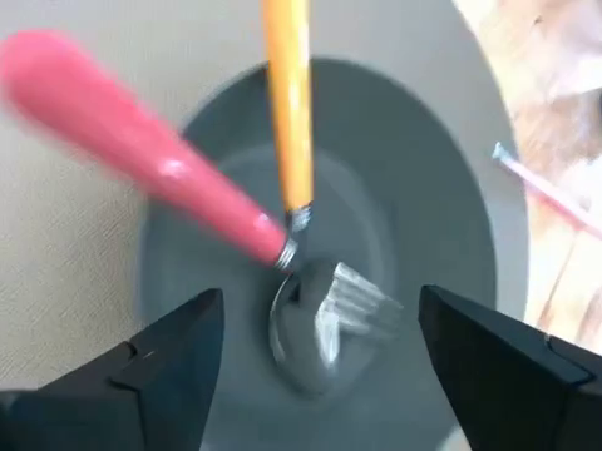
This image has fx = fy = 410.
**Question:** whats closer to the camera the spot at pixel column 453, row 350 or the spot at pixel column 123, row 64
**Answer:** The spot at pixel column 453, row 350

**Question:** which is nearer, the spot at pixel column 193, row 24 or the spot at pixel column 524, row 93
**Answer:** The spot at pixel column 193, row 24

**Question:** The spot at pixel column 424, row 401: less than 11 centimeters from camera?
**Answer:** Nope

